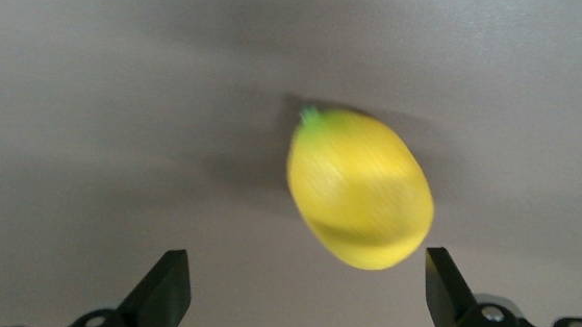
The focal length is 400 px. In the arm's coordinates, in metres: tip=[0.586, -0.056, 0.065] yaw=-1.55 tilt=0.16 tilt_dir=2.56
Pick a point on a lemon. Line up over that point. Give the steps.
Lemon: at (360, 190)
Going straight down, the gripper lands at: (315, 222)
Gap right in the image: about 0.022 m
Gap up in the image: about 0.031 m
Image right, in the arm's axes = (cos(yaw), sin(yaw)) = (cos(-1.55), sin(-1.55)) = (0.021, -1.000)
Image up, in the arm's axes = (-sin(yaw), cos(yaw)) = (1.000, 0.021)
Move = gap right * image right + gap up * image up = 0.022 * (0.021, -1.000) + 0.031 * (1.000, 0.021) = (0.031, -0.021) m
Goal = tip + move = (0.586, -0.056) + (0.031, -0.021) = (0.617, -0.077) m
Length of the move = sqrt(0.031^2 + (-0.021)^2) = 0.037 m
Lined up already (within 0.02 m)? 0.037 >= 0.02, so no
